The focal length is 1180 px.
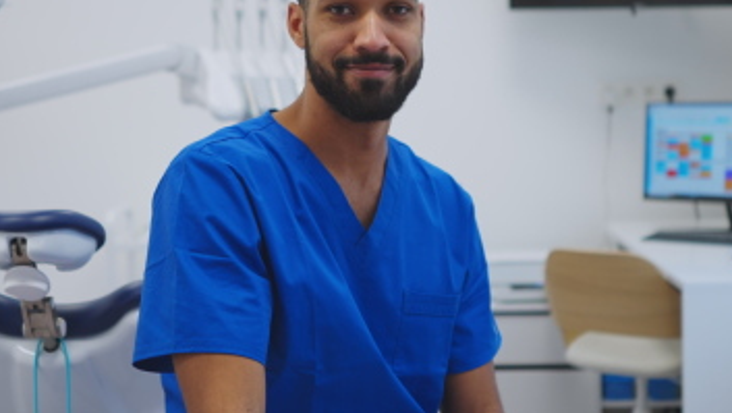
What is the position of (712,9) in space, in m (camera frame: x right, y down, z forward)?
(1.19, -0.67, 4.03)

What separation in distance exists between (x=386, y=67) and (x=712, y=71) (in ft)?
9.53

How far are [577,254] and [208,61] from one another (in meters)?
1.07

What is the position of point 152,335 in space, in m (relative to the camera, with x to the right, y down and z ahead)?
(-0.24, 0.14, 1.33)

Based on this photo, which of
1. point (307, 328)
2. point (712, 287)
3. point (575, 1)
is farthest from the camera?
point (575, 1)

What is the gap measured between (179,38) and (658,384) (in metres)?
1.99

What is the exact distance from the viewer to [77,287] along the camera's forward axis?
4.21m

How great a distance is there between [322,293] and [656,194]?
2.41m

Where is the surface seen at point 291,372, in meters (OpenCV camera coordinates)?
(-0.09, 0.19, 1.38)

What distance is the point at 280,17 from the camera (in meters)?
3.91

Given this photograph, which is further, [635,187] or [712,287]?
[635,187]

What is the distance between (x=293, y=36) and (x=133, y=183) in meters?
2.77

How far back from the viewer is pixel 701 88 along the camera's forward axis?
4060 mm

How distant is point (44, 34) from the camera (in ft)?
13.5

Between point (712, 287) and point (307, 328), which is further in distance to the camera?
point (712, 287)

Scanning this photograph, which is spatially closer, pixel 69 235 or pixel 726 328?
pixel 69 235

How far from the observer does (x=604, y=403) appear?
3.65 m

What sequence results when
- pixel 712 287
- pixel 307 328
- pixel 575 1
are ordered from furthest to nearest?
pixel 575 1 > pixel 712 287 > pixel 307 328

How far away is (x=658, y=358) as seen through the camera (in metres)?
3.01

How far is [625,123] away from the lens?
4088mm

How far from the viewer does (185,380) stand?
132cm

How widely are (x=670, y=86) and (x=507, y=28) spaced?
1.96 feet

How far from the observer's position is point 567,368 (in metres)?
3.54
